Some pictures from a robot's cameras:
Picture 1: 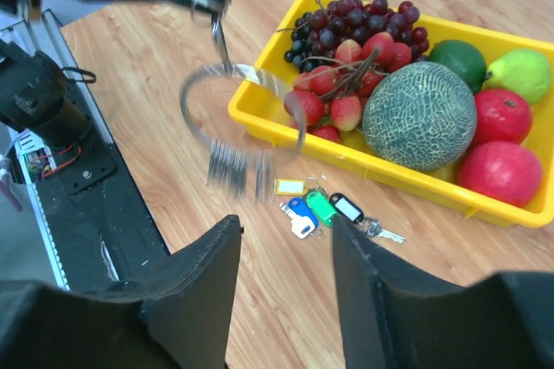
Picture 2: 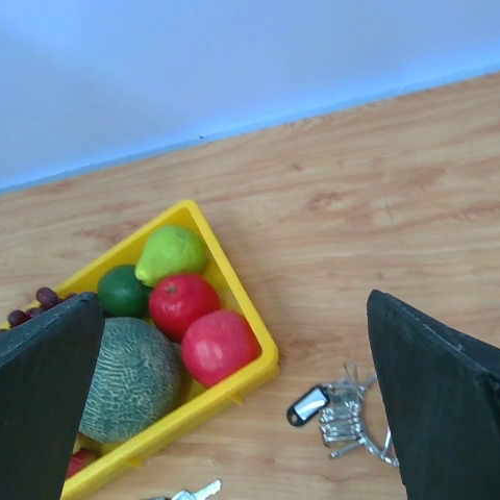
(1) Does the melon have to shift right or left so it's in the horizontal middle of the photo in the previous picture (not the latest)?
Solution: left
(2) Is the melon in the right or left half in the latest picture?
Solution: left
